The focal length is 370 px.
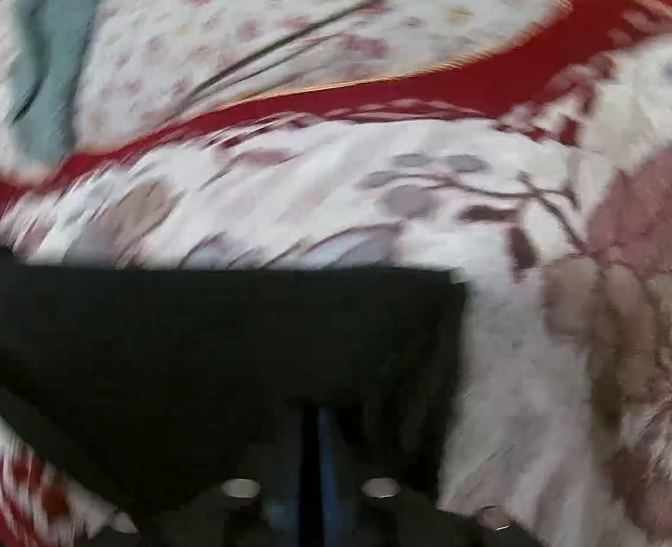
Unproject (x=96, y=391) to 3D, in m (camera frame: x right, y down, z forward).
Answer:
(-0.114, 0.053, 0.141)

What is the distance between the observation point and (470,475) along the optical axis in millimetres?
101

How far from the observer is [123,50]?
0.403 metres

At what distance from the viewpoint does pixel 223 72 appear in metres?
0.385

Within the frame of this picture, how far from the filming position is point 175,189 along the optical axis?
254 millimetres

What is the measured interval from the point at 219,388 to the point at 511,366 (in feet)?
0.372

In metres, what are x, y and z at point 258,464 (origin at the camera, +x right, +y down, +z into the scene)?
(-0.019, 0.048, 0.081)

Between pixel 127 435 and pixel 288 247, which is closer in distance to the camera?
pixel 127 435

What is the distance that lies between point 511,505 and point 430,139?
0.216 meters

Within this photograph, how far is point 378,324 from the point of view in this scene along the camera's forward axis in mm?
137

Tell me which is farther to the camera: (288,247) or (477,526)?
(288,247)

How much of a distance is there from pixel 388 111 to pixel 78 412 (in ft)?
0.978

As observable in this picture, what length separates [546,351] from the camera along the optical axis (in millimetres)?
124

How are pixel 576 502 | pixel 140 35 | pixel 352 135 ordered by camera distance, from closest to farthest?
pixel 576 502
pixel 352 135
pixel 140 35

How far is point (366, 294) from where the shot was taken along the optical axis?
0.145 meters

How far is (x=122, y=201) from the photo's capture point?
260 mm

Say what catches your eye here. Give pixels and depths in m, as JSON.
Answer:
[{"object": "pants", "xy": [209, 354], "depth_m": 0.143}]

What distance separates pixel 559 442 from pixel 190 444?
13.9 cm
